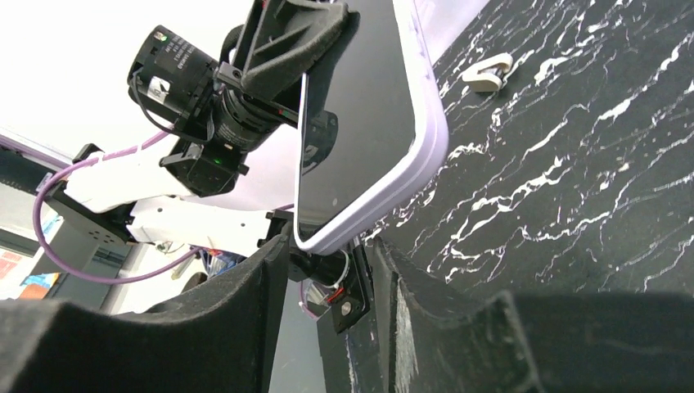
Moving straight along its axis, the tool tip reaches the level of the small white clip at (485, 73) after 37.2 centimetres.
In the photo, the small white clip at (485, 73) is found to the right of the gripper.
